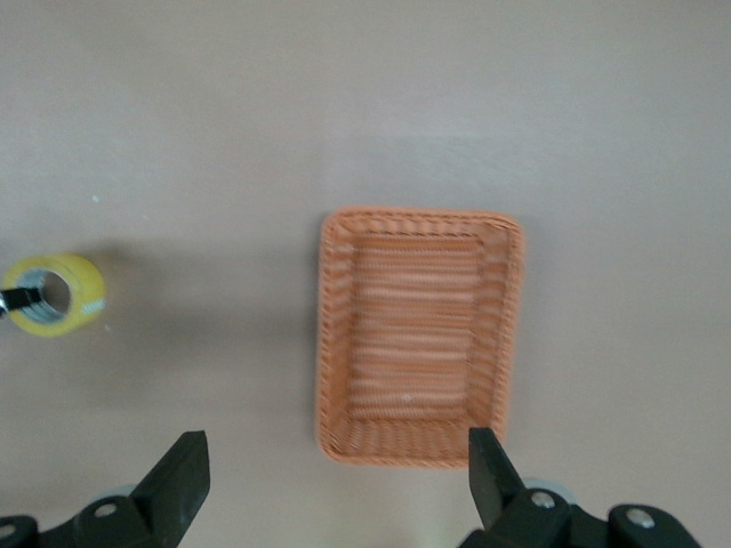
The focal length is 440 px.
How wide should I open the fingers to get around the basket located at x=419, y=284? around 24.1 cm
